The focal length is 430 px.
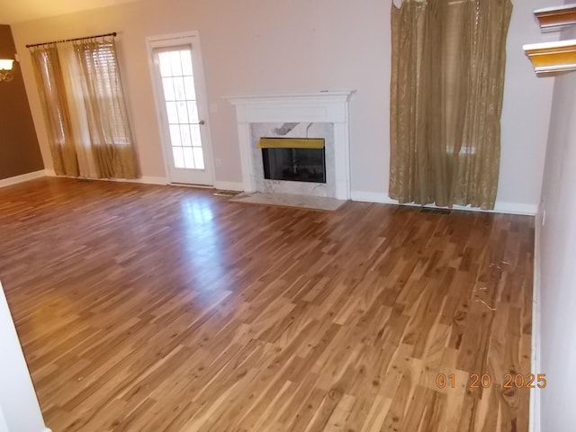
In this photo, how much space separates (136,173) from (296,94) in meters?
3.11

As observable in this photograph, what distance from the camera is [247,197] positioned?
553cm

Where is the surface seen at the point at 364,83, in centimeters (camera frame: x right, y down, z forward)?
(84, -146, 470)

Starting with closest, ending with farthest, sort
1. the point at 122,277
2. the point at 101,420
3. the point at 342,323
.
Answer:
the point at 101,420 < the point at 342,323 < the point at 122,277

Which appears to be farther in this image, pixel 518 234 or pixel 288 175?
pixel 288 175

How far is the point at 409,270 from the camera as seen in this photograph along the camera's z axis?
328 centimetres

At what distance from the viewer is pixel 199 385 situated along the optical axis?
2184mm

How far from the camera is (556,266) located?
198cm

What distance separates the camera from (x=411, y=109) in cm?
439

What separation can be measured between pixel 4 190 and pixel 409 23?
6524 mm

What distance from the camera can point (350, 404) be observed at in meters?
1.99

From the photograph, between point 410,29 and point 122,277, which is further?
point 410,29

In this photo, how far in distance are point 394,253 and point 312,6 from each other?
2948 millimetres

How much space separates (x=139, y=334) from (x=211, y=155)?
374 cm

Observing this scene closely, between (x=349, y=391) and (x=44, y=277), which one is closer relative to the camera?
(x=349, y=391)

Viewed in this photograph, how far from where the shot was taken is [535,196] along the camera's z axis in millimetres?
4195

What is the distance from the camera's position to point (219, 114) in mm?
5797

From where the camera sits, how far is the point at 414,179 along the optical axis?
4570mm

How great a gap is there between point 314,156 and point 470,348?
3.37 m

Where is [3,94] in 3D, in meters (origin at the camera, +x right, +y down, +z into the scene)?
(-4.69, -1.99, 7.02)

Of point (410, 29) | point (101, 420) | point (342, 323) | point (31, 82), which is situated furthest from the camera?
point (31, 82)

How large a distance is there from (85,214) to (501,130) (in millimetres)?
4794

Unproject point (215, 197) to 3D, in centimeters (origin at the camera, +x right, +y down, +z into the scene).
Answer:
(-97, -25, 569)
